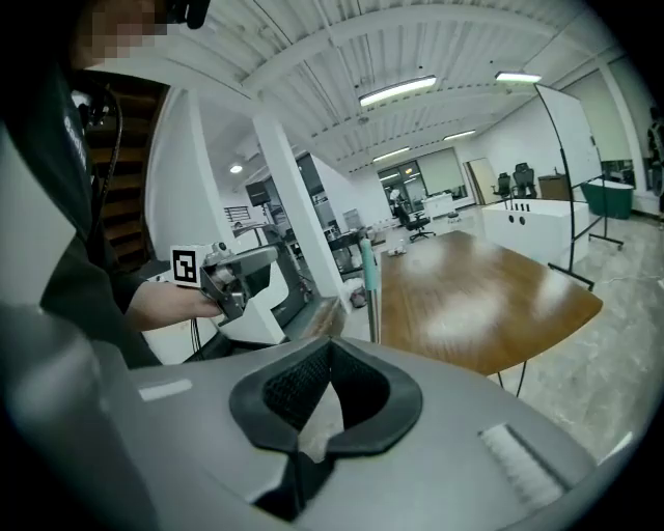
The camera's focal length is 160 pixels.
[request] How much more distant than pixel column 299, row 203 is pixel column 298, row 135 (centimetres)? Format: JSON
[reply] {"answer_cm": 71}
[request] For this image, determine the depth of pixel column 197, row 309. [centimetres] Format: JSON
[reply] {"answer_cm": 22}
[request] Please determine how far apart pixel column 302, row 243 and pixel column 197, row 309 are. [centimetres] Format: JSON
[reply] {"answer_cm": 151}
[request] Please tell me the depth of pixel column 291, row 158 as seen from the camera. [centimetres] Format: JSON
[reply] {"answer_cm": 155}
[request] What distance is pixel column 288, row 203 from the camera at (centimetres)? Format: JSON
[reply] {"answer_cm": 160}
